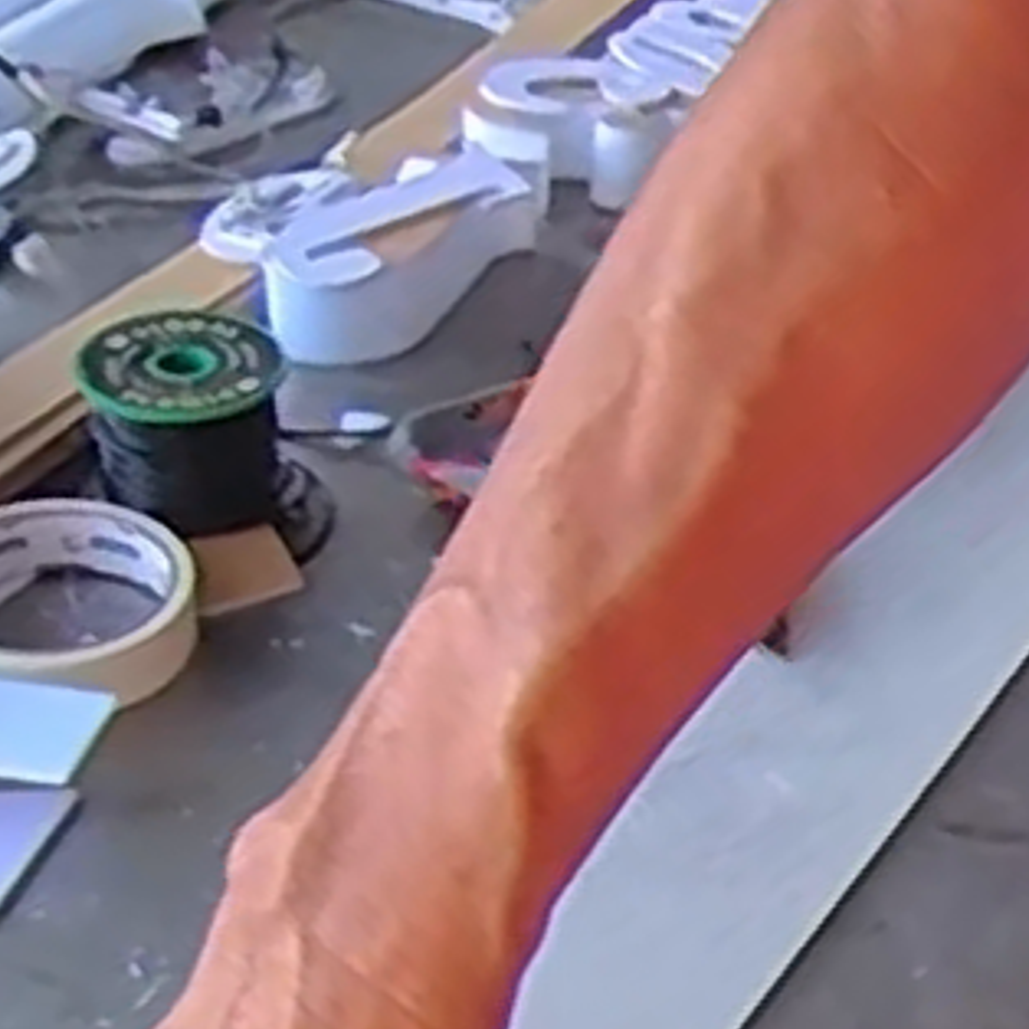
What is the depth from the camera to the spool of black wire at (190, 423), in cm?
67.6
